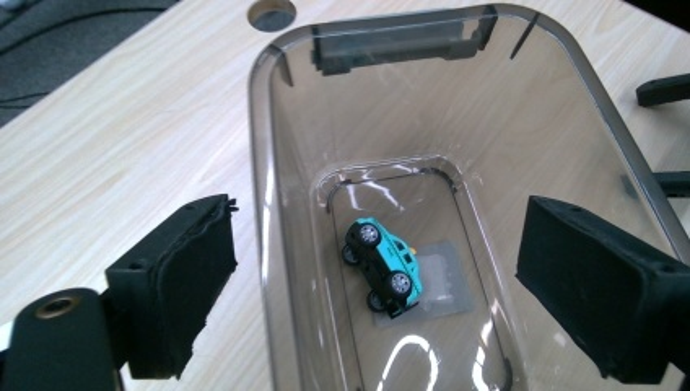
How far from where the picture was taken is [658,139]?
0.308m

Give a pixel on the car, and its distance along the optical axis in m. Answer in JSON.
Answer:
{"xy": [388, 264], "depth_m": 0.222}

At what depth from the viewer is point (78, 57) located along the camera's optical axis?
45.21 inches

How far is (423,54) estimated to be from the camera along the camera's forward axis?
20.1 cm

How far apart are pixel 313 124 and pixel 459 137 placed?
11.9 cm

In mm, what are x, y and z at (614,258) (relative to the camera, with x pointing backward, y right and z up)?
(-67, 51, -12)

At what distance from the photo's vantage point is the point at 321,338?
24.6 centimetres

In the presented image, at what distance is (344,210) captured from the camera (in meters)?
0.278

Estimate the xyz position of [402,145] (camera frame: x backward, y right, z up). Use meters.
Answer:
(-0.288, 0.047, 0.041)

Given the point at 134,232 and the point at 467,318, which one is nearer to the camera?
the point at 467,318

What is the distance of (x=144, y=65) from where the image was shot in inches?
13.12

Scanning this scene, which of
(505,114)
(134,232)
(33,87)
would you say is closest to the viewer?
(505,114)

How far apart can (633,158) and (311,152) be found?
0.610 feet

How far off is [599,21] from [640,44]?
0.044m

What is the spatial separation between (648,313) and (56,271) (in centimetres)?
33.7

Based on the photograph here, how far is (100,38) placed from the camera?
3.869 ft

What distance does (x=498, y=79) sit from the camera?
0.708 feet

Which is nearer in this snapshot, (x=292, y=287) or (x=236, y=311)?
(x=292, y=287)
